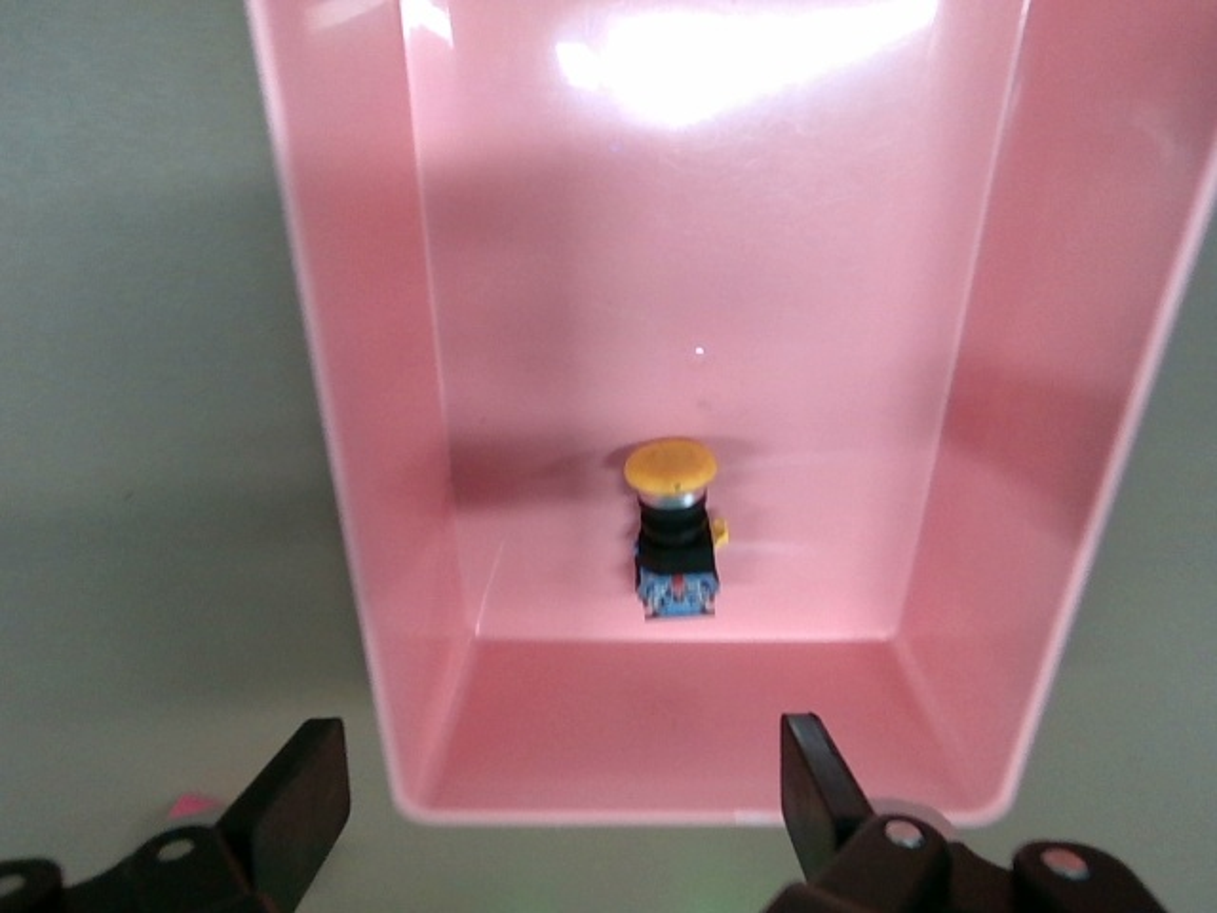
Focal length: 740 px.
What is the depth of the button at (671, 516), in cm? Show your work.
True span ≈ 8.2 cm
Edge pixels: (670, 438), (674, 616)
Span in pixels = √((674 − 670)² + (616 − 438)²) = 178 px
Distance = focal length × true span / span in pixels = 740 × 8.2 / 178 = 34.1 cm
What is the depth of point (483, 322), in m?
0.303
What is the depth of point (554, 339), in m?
0.306
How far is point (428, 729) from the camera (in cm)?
31.1
